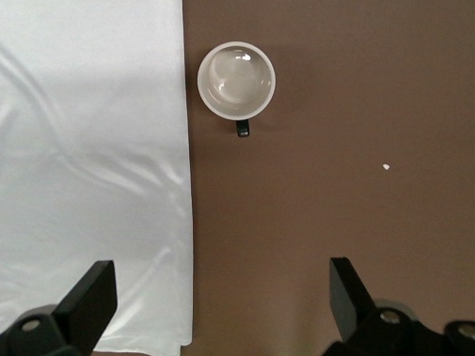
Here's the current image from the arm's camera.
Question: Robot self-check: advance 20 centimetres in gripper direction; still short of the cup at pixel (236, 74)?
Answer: Yep.

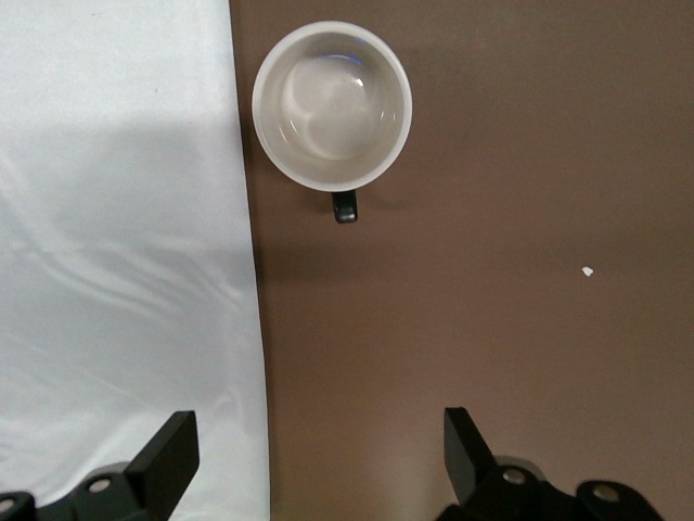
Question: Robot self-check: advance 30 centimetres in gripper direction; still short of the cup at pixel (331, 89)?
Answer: Nope.

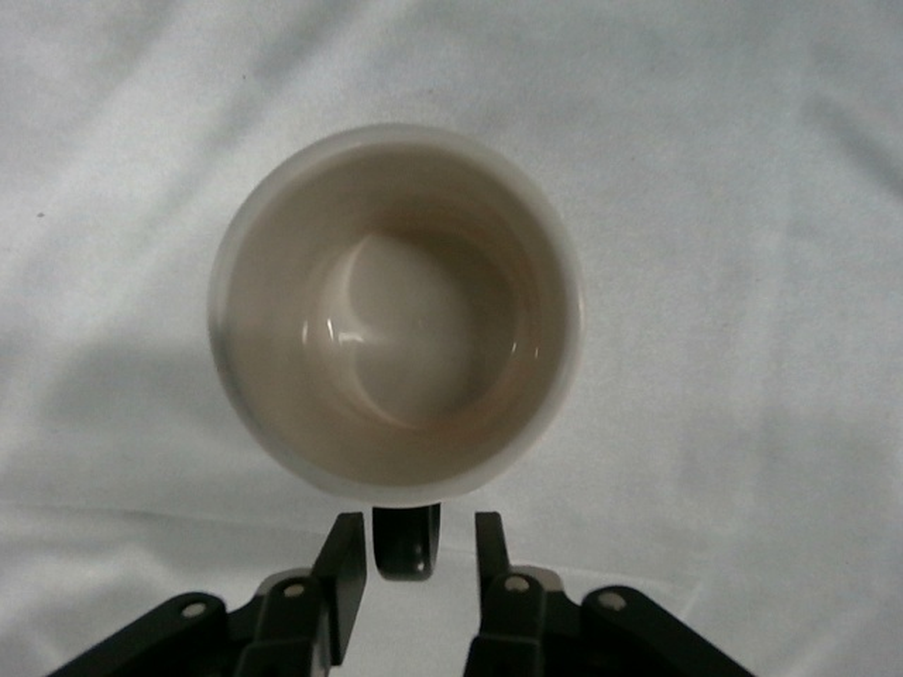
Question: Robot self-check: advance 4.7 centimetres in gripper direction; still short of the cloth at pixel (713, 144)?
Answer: Yep.

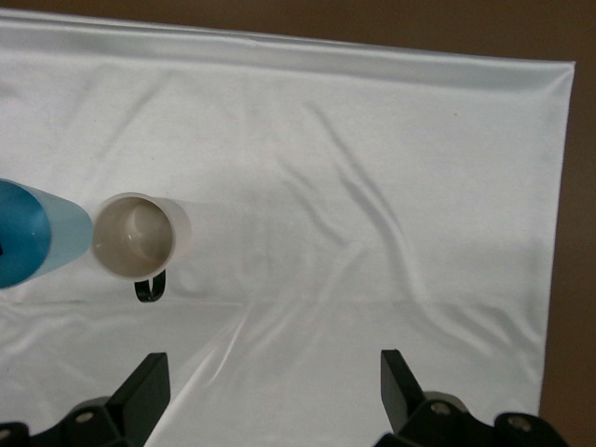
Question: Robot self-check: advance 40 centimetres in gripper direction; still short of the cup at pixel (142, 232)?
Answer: Nope.

